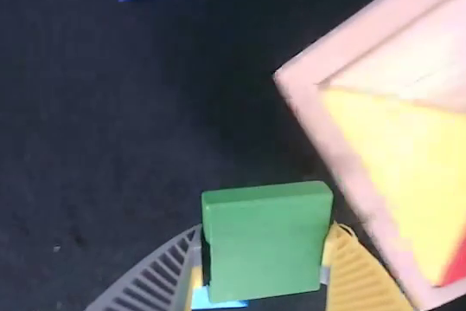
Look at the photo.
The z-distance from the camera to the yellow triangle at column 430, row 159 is 14.3 centimeters.
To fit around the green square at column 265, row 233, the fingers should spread 3.6 centimeters.
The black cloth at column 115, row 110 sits 13.9 centimeters from the camera.
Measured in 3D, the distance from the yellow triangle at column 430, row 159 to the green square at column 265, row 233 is 7.0 centimeters.
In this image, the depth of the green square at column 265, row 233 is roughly 11.8 centimeters.
